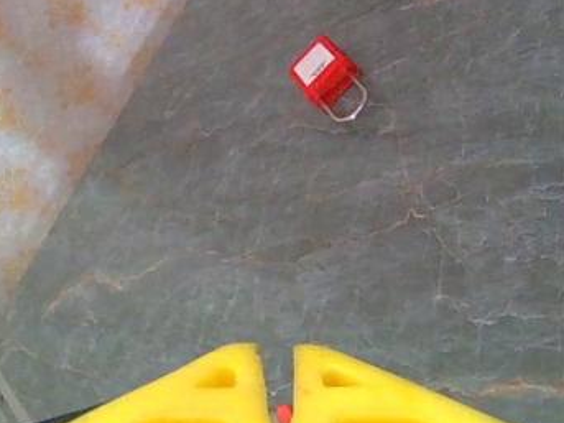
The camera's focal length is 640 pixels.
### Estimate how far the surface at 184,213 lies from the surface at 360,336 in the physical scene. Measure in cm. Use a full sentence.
The straight-line distance between the surface at 360,336 and the surface at 184,213 is 21.7 centimetres.

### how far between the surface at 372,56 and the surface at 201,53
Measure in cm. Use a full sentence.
Measured point to point, the surface at 372,56 and the surface at 201,53 are 24.3 centimetres apart.

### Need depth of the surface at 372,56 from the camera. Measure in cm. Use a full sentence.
Relative to the camera, the surface at 372,56 sits at a depth of 43.6 centimetres.

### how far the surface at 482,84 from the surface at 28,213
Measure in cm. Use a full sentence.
A straight line from the surface at 482,84 to the surface at 28,213 would be 56.2 centimetres long.

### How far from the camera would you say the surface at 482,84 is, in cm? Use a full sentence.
The scene depth at the surface at 482,84 is 35.4 centimetres.

